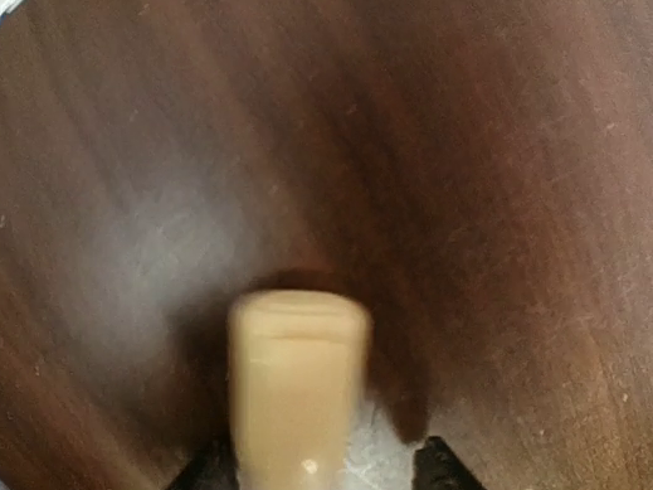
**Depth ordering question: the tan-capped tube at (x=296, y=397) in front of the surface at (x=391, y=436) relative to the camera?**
Yes

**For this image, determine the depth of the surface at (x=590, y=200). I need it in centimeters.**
About 8.7 cm

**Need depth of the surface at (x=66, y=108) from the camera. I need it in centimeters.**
About 7.2 cm

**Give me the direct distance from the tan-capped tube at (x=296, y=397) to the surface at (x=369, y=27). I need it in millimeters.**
About 71 mm

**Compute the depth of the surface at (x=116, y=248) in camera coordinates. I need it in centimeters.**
About 8.0 cm

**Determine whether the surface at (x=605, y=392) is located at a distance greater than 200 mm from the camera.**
No

